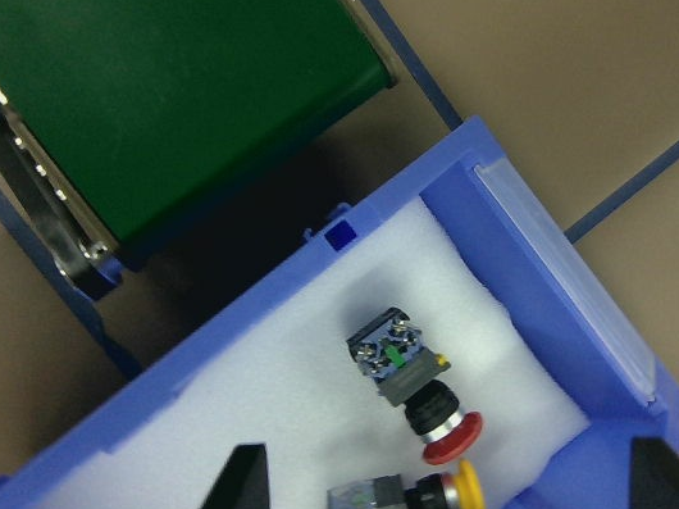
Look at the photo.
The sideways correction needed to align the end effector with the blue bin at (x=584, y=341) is 9cm to the right.
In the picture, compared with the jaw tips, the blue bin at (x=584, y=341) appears higher.
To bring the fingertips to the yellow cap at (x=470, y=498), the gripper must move 2cm to the right, 8cm down and 13cm forward.
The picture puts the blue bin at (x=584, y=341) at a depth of 32cm.
